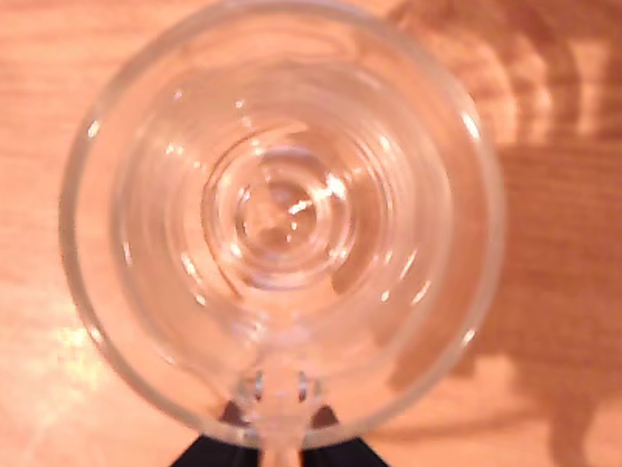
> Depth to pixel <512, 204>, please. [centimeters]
21.4 centimeters
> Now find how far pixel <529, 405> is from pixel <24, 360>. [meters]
0.158 meters
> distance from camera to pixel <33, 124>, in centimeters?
21.4 centimeters
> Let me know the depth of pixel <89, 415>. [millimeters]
220 millimeters
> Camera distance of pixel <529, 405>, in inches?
8.6 inches
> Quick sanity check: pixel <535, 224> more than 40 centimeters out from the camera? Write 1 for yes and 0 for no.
0
